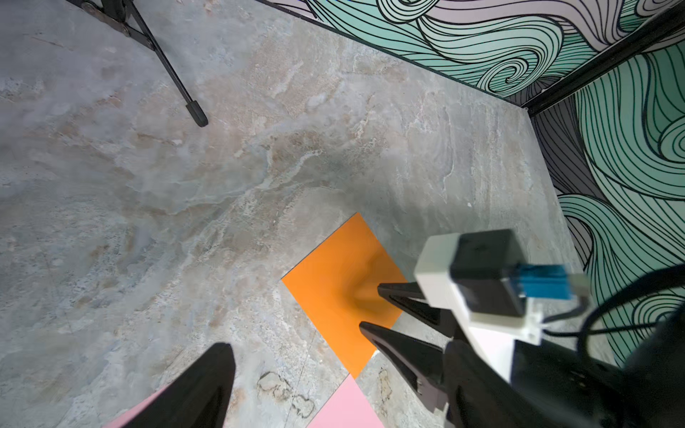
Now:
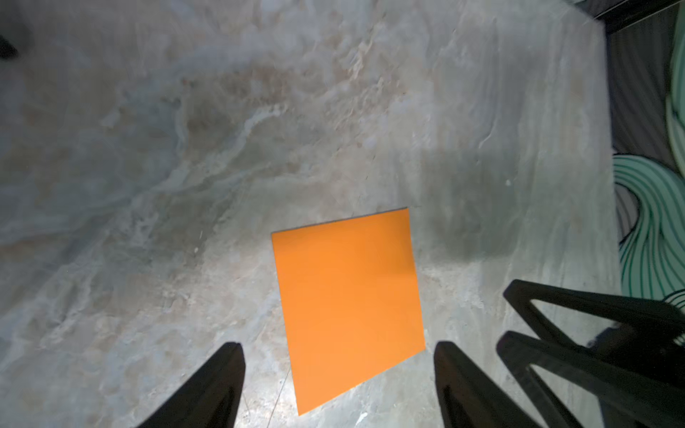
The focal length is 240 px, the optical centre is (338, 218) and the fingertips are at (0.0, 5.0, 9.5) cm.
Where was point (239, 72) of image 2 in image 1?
[298, 134]
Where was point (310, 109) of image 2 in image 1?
[334, 153]
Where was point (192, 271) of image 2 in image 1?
[271, 233]
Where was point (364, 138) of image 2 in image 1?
[366, 170]
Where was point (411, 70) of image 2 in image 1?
[392, 134]
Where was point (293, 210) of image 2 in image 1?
[326, 206]
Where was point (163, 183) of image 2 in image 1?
[260, 185]
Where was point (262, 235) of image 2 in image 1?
[309, 218]
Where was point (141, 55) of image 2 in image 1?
[253, 126]
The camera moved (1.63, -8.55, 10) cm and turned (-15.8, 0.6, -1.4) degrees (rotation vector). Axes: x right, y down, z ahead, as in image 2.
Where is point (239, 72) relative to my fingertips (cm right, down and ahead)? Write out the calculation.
Match in image 1: (298, 134)
Lens distortion: small
Corrected for the turn = (298, 134) rotated by (15.8, -0.6, 1.4) degrees = (292, 48)
Shift in x = 292 - 239 = 53 px
Pixels from centre = 292 - 338 = -46 px
Depth = (focal length × move right - pixels from centre × move ahead) / shift = (240 × 1.63 - (-46) × 10) / 53 = (391.2 - (-460)) / 53 = 851.2 / 53 = 16.1 cm
Right of the camera ≈ -6.6 cm
Down from the camera ≈ -9.1 cm
From the fingertips = (right, down, depth) - fingertips = (-6.6, -9.1, 16.1) - (0.0, 5.0, 9.5) = (-6.6, -14.1, 6.6) cm
Between the fingers? no
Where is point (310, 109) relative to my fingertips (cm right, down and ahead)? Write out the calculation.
Match in image 1: (334, 153)
Lens distortion: small
Corrected for the turn = (334, 153) rotated by (15.8, -0.6, 1.4) degrees = (333, 74)
Shift in y = 74 - 109 = -35 px
Pixels from centre = 74 - 218 = -144 px
Depth = (focal length × move down - pixels from centre × move ahead) / shift = (240 × (-8.55) - (-144) × 10) / (-35) = (-2052 - (-1440)) / (-35) = -612 / (-35) = 17.5 cm
Right of the camera ≈ -2.0 cm
Down from the camera ≈ -7.4 cm
From the fingertips = (right, down, depth) - fingertips = (-2.0, -7.4, 17.5) - (0.0, 5.0, 9.5) = (-2.0, -12.4, 8.0) cm
Between the fingers? no
